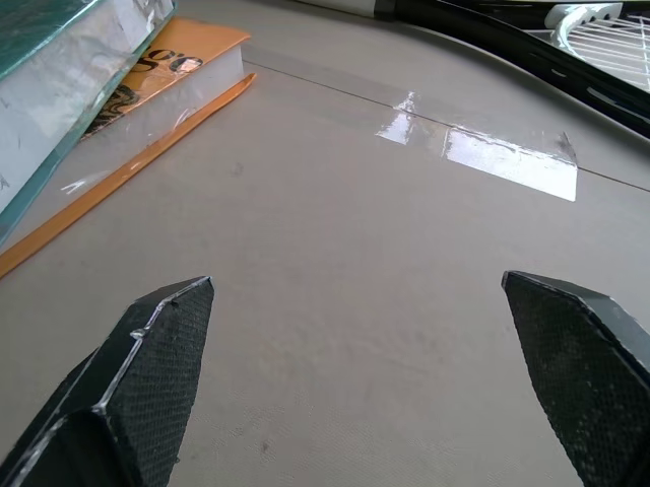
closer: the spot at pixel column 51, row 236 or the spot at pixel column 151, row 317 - the spot at pixel column 151, row 317
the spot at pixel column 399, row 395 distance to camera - 14.9 centimeters
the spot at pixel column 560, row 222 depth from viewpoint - 21.9 centimeters
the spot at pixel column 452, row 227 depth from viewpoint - 21.2 centimeters
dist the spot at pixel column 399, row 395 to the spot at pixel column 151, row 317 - 10.8 centimeters
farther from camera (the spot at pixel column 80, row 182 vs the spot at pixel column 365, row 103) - the spot at pixel column 365, row 103
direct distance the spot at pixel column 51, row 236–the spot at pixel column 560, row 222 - 26.5 centimeters
